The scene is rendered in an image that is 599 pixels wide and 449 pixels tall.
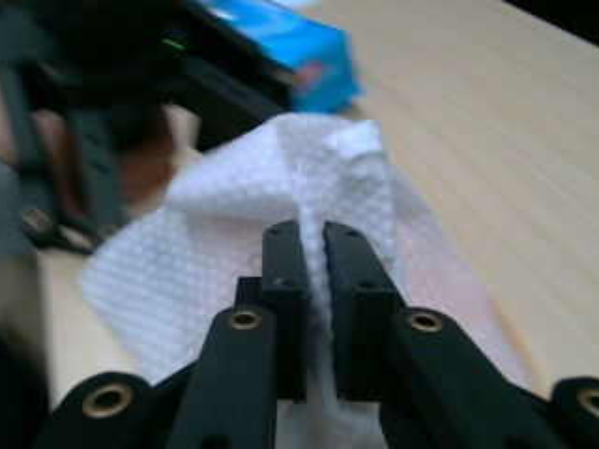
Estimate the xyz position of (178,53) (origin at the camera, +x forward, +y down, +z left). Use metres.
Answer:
(0.148, -0.064, 0.045)

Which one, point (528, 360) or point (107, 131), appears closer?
point (107, 131)

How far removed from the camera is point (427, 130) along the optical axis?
363 mm

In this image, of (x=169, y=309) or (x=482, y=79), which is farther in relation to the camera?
(x=482, y=79)

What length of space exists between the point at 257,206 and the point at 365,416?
0.175ft

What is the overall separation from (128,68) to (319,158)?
0.265 feet

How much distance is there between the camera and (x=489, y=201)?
30.8 cm

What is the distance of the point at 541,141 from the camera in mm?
360

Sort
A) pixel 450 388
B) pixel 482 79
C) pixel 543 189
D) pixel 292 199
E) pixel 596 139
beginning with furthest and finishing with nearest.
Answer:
pixel 482 79, pixel 596 139, pixel 543 189, pixel 292 199, pixel 450 388

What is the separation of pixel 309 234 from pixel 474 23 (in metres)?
0.536

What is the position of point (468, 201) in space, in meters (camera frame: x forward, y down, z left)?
(0.307, -0.017, -0.123)

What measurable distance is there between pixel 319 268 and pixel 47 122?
0.368 feet

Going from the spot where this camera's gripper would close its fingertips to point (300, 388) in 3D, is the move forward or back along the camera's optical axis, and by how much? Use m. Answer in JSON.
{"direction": "back", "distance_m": 0.038}

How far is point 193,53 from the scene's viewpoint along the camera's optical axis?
0.158m

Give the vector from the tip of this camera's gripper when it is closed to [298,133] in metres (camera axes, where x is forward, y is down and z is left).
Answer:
(0.005, -0.033, 0.001)

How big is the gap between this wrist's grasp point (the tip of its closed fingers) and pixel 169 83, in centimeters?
8.5

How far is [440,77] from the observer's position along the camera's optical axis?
425 mm

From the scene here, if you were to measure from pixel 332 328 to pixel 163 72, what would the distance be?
0.112 metres

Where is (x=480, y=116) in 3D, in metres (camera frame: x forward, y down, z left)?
(0.382, -0.098, -0.163)

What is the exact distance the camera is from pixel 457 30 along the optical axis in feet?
1.651

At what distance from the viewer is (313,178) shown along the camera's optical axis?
0.106 m

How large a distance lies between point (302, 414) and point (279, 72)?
129mm

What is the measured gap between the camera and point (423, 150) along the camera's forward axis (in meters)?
0.345

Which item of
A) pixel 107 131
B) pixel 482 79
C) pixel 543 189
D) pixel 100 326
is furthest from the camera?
pixel 482 79

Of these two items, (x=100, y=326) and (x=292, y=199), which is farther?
(x=100, y=326)

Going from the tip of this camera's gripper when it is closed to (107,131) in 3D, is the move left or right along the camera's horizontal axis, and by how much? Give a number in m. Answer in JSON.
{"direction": "left", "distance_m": 0.068}

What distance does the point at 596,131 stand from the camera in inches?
14.73
